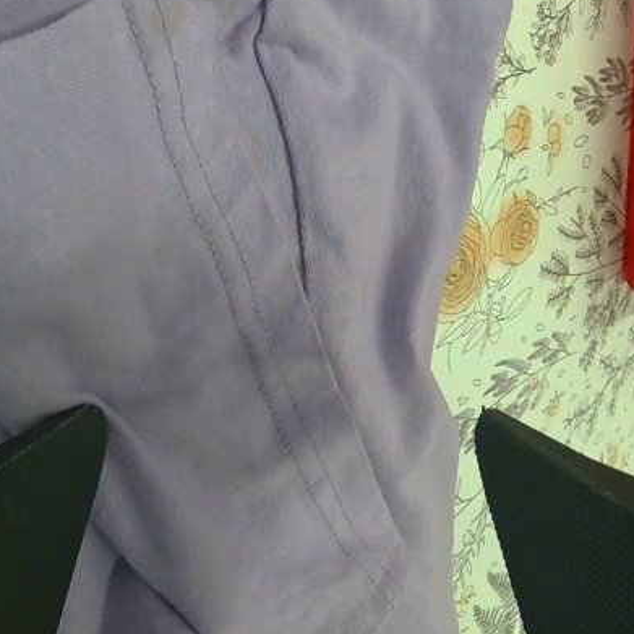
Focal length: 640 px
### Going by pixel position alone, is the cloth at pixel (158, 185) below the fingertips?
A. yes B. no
B

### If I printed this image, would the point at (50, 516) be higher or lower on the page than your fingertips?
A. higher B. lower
B

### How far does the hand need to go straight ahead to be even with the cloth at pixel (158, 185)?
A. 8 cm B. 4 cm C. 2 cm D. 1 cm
B

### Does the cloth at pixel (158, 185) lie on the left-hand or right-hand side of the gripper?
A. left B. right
A

